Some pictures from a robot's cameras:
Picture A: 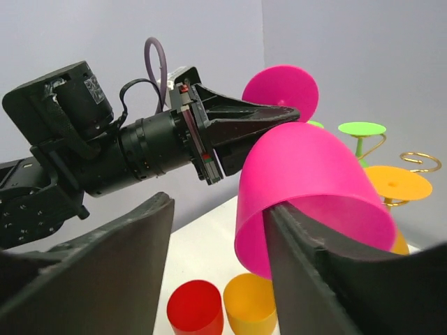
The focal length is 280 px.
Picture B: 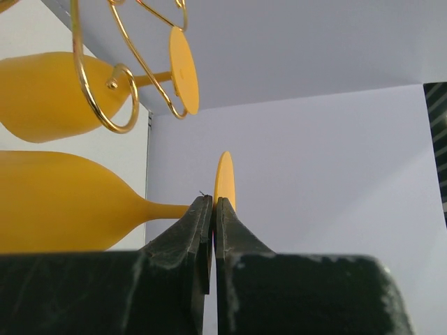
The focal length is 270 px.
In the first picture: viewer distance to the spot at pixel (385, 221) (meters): 0.135
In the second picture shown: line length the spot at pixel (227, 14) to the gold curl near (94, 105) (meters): 0.594
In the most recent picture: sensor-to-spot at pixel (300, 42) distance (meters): 0.712
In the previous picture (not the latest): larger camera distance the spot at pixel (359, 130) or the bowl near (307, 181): spot at pixel (359, 130)
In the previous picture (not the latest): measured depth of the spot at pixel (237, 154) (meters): 0.235
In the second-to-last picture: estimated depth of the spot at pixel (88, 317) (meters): 0.063
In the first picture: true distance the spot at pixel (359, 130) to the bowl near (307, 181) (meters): 0.386
